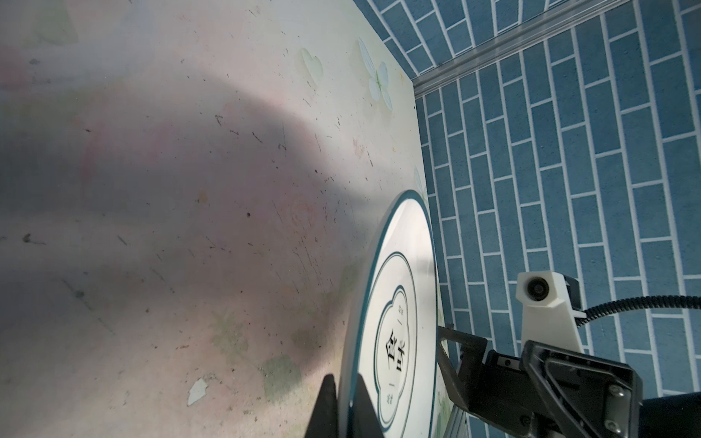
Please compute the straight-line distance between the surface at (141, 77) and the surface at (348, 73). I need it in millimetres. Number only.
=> 259
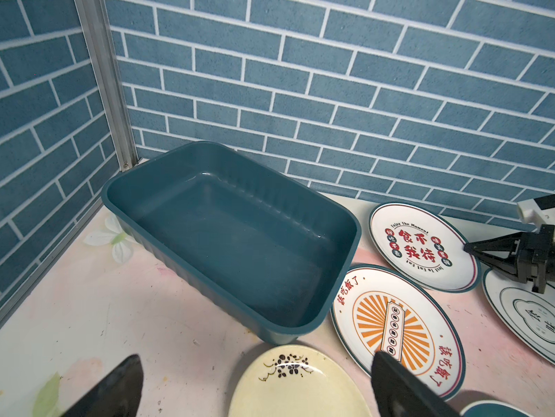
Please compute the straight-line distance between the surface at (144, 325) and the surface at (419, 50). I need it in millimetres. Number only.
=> 571
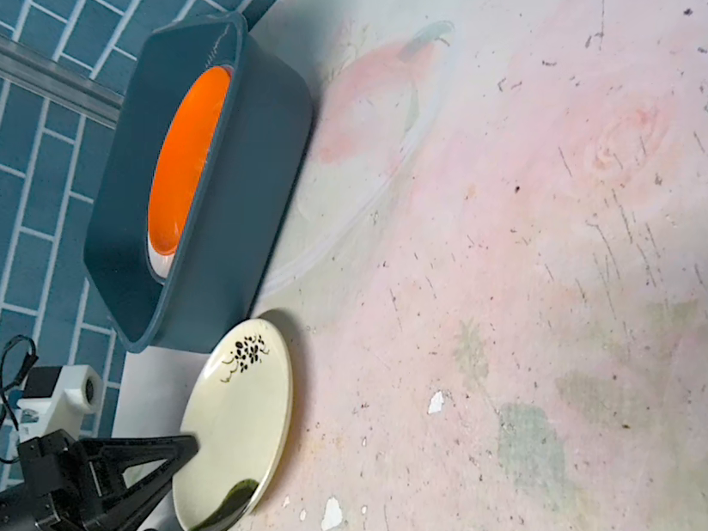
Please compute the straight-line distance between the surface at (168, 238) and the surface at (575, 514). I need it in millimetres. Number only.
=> 425
